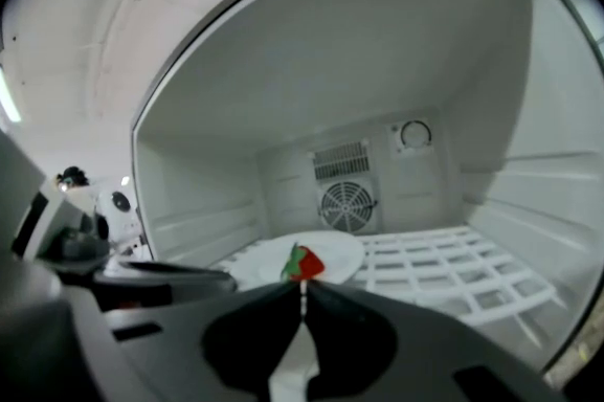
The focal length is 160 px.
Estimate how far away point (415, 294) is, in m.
0.088
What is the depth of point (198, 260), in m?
0.183
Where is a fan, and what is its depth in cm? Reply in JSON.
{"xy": [348, 203], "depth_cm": 23.2}
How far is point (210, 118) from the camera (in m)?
0.144
